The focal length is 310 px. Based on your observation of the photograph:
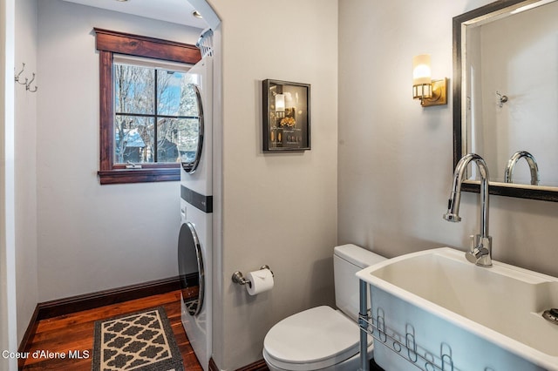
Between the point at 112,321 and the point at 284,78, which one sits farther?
the point at 112,321

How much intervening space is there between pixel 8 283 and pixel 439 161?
1.82 m

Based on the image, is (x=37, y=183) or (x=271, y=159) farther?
(x=37, y=183)

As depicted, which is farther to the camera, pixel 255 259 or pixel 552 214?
pixel 255 259

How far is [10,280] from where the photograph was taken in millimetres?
1168

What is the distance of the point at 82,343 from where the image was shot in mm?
2191

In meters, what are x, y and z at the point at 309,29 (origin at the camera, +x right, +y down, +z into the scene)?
(0.19, -0.94, 1.89)

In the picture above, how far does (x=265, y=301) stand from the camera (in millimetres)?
1822

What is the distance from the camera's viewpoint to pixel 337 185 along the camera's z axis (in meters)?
2.06

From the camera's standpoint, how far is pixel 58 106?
249 centimetres

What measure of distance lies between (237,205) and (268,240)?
0.98 ft

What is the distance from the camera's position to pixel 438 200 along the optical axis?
4.82 ft

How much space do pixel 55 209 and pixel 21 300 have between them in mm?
770

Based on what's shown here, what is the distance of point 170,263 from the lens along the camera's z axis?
119 inches

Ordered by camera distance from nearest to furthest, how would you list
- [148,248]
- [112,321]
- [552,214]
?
[552,214], [112,321], [148,248]

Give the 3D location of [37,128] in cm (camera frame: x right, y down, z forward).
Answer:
(-186, -44, 242)

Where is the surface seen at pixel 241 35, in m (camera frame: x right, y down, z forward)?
(-0.19, -0.79, 1.65)

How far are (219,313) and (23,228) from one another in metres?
1.45

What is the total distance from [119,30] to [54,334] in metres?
2.46

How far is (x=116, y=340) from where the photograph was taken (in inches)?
87.4

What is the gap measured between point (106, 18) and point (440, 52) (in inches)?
103

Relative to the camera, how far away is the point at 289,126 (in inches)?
71.4

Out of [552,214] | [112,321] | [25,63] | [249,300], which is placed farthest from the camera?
[112,321]
